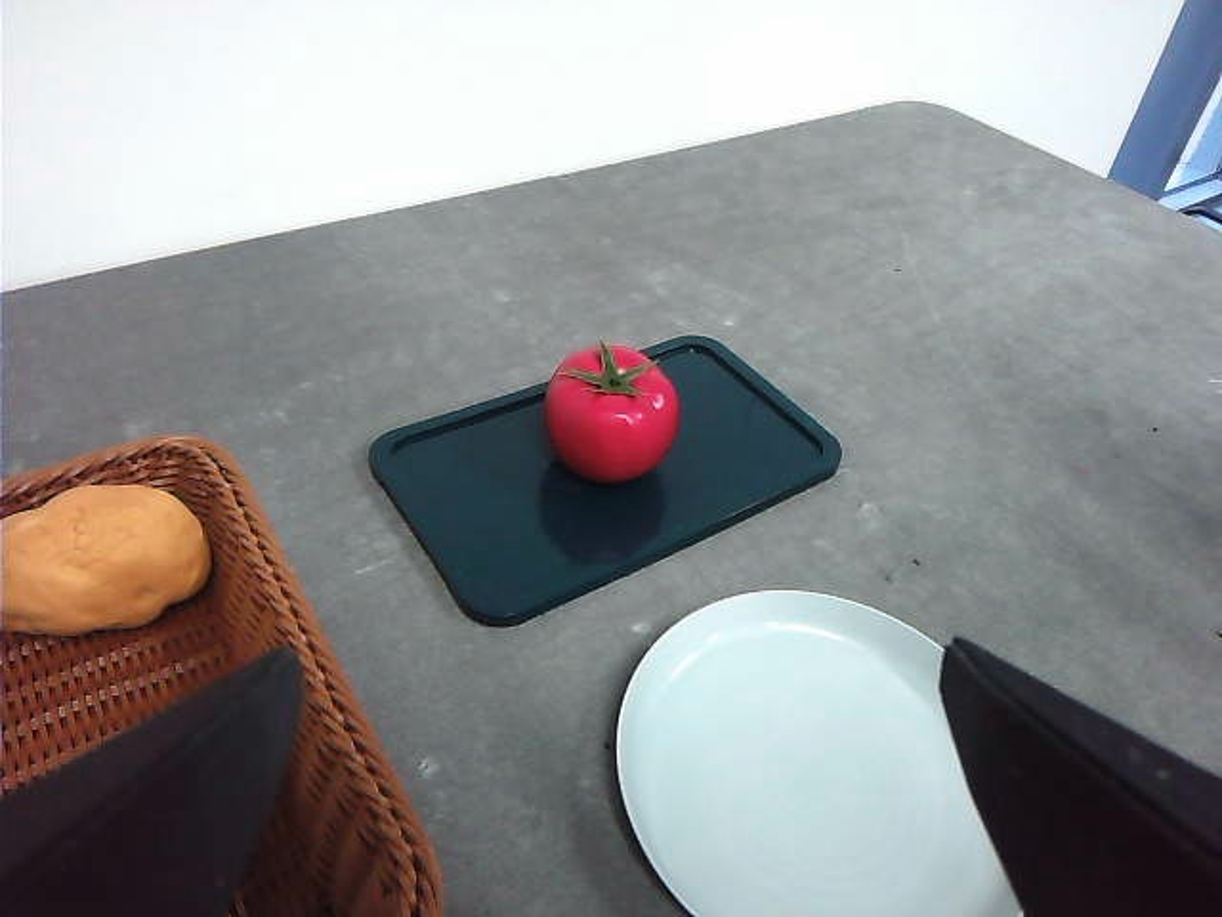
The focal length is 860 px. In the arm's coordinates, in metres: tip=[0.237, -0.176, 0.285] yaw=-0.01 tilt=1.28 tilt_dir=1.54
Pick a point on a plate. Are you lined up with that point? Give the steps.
Plate: pixel (802, 763)
Spot straight below the gripper: below the picture
Error right in the picture: about 0.094 m
Error up in the picture: about 0.155 m
Picture right, in the arm's axes = (cos(yaw), sin(yaw)) = (cos(-0.01), sin(-0.01)) = (1.000, -0.010)
Picture up, in the arm's axes = (-sin(yaw), cos(yaw)) = (0.010, 1.000)
Move = error right * picture right + error up * picture up = 0.094 * (1.000, -0.010) + 0.155 * (0.010, 1.000) = (0.096, 0.154) m
Target = tip + move = (0.237, -0.176) + (0.096, 0.154) = (0.333, -0.022) m
Distance to move = sqrt(0.096^2 + 0.154^2) = 0.181 m
Lined up (within 0.02 m)? 0.181 >= 0.02, so no
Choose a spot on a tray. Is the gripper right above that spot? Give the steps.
Tray: pixel (757, 455)
Spot straight below the gripper: below the picture
Error right in the picture: about 0.098 m
Error up in the picture: about 0.367 m
Picture right, in the arm's axes = (cos(yaw), sin(yaw)) = (cos(-0.01), sin(-0.01)) = (1.000, -0.010)
Picture up, in the arm's axes = (-sin(yaw), cos(yaw)) = (0.010, 1.000)
Move = error right * picture right + error up * picture up = 0.098 * (1.000, -0.010) + 0.367 * (0.010, 1.000) = (0.102, 0.366) m
Target = tip + move = (0.237, -0.176) + (0.102, 0.366) = (0.339, 0.190) m
Distance to move = sqrt(0.102^2 + 0.366^2) = 0.380 m
Lined up (within 0.02 m)? 0.380 >= 0.02, so no
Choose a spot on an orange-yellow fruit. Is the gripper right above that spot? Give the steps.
Orange-yellow fruit: pixel (100, 556)
Spot straight below the gripper: below the picture
Error right in the picture: about -0.216 m
Error up in the picture: about 0.194 m
Picture right, in the arm's axes = (cos(yaw), sin(yaw)) = (cos(-0.01), sin(-0.01)) = (1.000, -0.010)
Picture up, in the arm's axes = (-sin(yaw), cos(yaw)) = (0.010, 1.000)
Move = error right * picture right + error up * picture up = -0.216 * (1.000, -0.010) + 0.194 * (0.010, 1.000) = (-0.214, 0.196) m
Target = tip + move = (0.237, -0.176) + (-0.214, 0.196) = (0.023, 0.020) m
Distance to move = sqrt((-0.214)^2 + 0.196^2) = 0.290 m
Lined up (within 0.02 m)? 0.290 >= 0.02, so no
